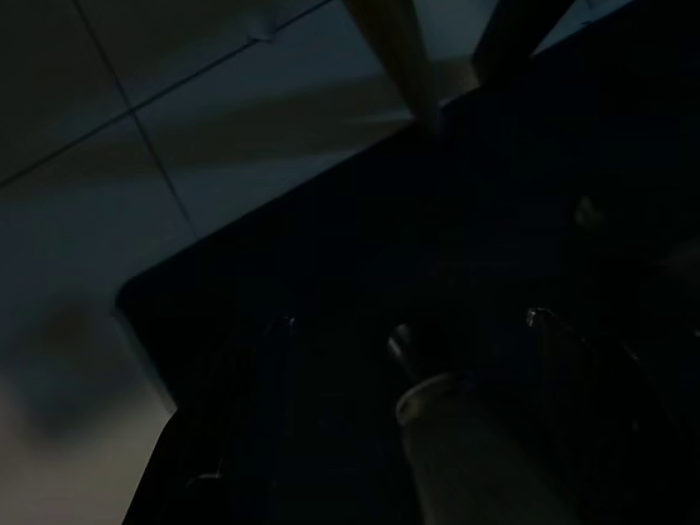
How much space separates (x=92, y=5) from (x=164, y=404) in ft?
1.927

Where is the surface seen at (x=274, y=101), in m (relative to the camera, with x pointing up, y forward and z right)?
(0.222, 0.707, -0.103)

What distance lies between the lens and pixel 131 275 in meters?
0.746

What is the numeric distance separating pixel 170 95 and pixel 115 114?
89mm

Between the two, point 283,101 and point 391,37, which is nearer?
point 391,37

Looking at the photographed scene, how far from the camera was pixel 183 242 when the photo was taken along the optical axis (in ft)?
2.406

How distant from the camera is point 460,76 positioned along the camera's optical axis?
0.671m

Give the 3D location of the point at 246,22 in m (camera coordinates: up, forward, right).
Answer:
(0.331, 0.705, -0.142)

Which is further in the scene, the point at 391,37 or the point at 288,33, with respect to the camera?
the point at 288,33

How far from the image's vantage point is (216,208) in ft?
2.380

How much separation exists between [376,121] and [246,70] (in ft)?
0.641

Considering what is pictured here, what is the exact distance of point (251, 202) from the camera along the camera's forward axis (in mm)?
718

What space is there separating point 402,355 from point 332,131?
12.44 inches

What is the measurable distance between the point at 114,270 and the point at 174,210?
0.128m

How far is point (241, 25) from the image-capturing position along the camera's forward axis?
70.7 centimetres

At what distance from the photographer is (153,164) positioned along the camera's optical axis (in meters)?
0.736

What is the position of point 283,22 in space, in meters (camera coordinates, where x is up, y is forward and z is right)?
(0.328, 0.696, -0.091)

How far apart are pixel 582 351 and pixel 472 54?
25.93 inches

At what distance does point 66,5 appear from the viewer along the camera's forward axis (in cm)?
75.6

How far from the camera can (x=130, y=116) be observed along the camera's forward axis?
0.739 meters
